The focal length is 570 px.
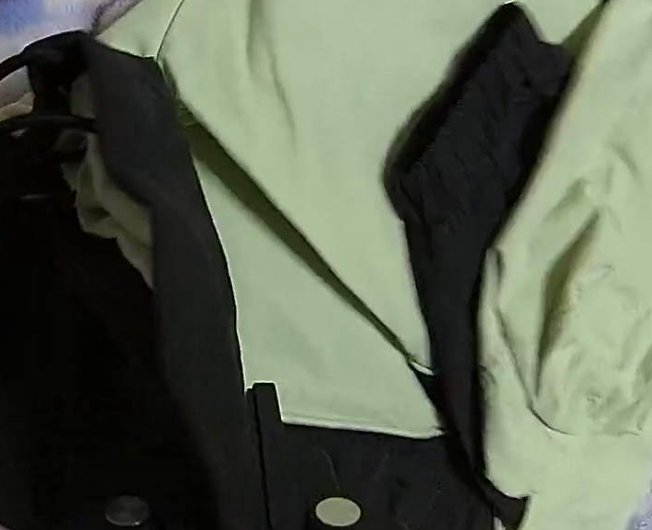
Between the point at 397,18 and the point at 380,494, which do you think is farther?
the point at 380,494

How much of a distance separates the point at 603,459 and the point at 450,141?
0.953 ft

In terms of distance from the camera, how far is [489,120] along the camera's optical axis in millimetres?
207

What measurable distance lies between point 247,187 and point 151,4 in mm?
62

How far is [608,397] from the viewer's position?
32.6 centimetres

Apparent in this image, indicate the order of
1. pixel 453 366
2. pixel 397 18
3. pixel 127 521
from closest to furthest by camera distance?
pixel 127 521, pixel 397 18, pixel 453 366

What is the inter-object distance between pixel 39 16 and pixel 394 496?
23.8 cm

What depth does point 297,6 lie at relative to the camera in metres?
0.160

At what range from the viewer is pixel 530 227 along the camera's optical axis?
233 millimetres

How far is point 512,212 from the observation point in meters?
0.229

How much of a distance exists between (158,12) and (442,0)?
4.03 inches

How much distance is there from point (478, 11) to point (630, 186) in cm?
14.0

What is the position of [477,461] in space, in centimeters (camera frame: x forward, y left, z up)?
(26.9, -8.0, -9.8)

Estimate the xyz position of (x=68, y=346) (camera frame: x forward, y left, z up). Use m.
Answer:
(0.149, 0.073, -0.024)

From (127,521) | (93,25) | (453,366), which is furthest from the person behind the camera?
(453,366)

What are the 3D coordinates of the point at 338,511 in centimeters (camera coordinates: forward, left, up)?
(8.2, -0.3, -3.8)

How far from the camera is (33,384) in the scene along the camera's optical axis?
14.7cm

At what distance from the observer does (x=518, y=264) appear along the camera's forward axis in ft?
0.772

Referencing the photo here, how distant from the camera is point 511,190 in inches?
8.90

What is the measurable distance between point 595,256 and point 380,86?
160 mm

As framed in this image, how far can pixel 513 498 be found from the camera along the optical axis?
302 mm

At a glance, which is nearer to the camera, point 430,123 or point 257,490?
point 257,490

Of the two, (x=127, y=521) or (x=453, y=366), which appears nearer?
(x=127, y=521)
